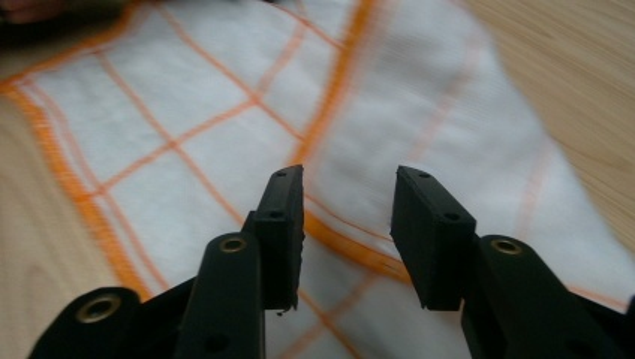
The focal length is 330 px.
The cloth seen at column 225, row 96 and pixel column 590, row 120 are 7.3 inches apart.
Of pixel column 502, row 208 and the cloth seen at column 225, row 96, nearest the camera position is pixel column 502, row 208.
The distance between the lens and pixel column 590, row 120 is 6.5 inches.
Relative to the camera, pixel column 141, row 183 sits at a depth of 5.4 inches.
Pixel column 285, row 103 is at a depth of 6.4 inches.
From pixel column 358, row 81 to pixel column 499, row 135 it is 2.9 inches.
